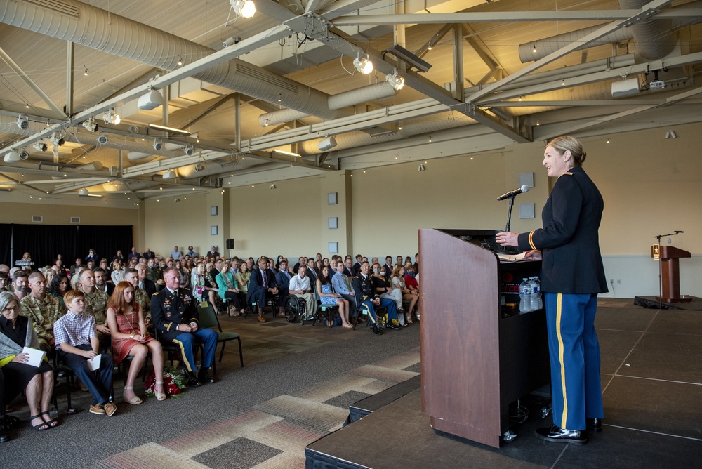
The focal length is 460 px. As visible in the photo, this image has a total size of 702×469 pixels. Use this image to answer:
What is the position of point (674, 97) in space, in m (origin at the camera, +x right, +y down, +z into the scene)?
(4.57, -1.93, 6.46)

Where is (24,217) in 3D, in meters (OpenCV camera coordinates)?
(-12.20, -0.64, 17.11)

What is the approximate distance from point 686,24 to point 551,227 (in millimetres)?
4710

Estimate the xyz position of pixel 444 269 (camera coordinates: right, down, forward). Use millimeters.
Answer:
(403, 151, 1987)

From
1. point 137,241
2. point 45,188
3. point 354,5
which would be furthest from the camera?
point 137,241

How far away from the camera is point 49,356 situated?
4145 millimetres

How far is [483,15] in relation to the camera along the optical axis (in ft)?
13.7

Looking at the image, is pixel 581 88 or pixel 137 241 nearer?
pixel 581 88

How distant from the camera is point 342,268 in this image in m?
7.98

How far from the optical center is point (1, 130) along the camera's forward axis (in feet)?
27.0

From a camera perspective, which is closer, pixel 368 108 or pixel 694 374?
pixel 694 374

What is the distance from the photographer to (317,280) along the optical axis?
769cm

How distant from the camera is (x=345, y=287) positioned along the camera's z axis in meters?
7.86

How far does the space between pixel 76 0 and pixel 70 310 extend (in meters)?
3.22

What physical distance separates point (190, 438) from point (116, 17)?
4.35 metres

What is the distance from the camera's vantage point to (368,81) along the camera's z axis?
855 centimetres

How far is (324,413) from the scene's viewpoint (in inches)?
138

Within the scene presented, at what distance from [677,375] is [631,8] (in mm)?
3410

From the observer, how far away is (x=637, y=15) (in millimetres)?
4203

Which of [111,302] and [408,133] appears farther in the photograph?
[408,133]

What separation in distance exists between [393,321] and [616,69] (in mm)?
4612

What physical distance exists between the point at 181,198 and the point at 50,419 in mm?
15985

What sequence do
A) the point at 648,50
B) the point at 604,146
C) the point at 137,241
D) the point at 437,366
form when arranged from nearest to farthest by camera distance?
the point at 437,366
the point at 648,50
the point at 604,146
the point at 137,241
